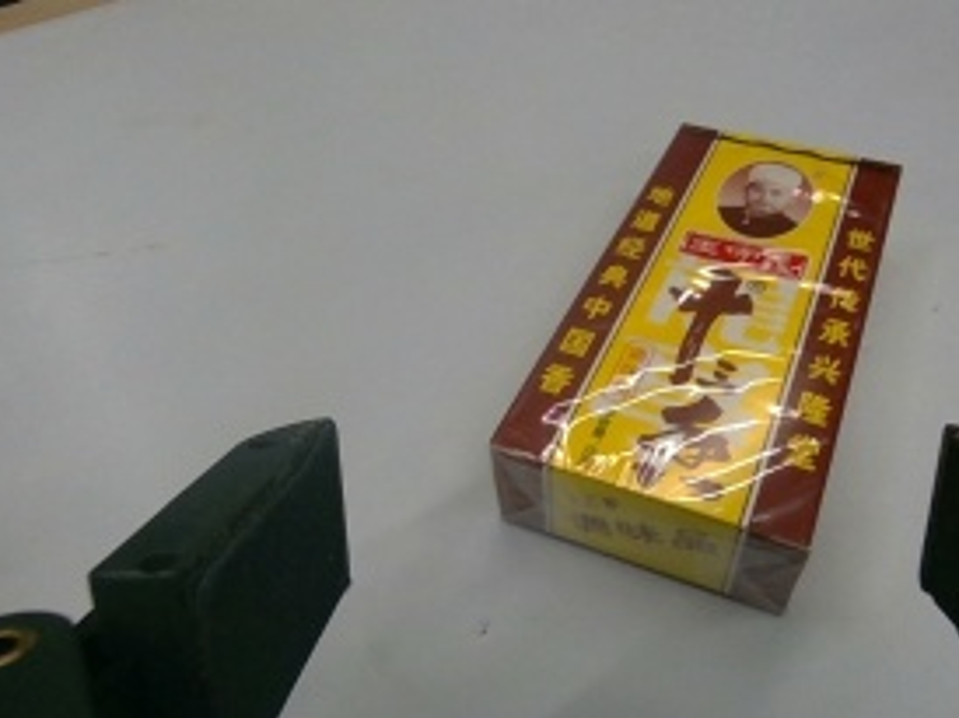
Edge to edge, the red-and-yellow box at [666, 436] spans 55mm.
